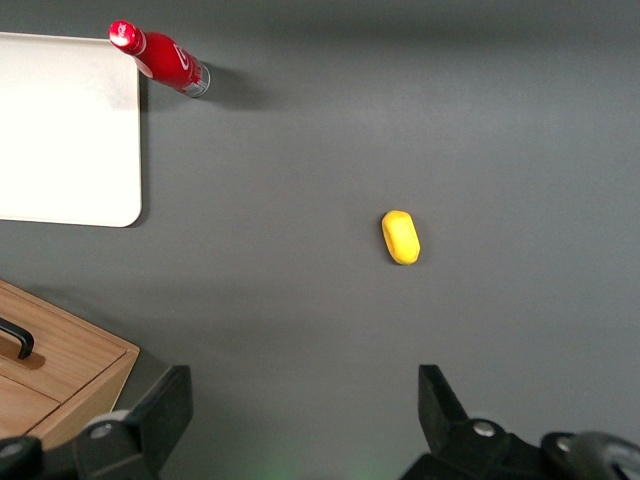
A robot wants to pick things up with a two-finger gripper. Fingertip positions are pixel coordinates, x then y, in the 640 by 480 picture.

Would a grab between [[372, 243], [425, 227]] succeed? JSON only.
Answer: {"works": true}

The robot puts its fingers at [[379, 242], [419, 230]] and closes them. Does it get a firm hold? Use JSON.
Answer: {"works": true}

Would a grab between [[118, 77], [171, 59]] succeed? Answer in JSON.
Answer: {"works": false, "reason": "slips"}

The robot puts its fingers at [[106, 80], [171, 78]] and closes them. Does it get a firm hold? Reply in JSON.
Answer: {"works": false, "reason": "misses"}

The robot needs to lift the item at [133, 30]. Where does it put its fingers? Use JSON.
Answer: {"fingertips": [[133, 70], [156, 28]]}

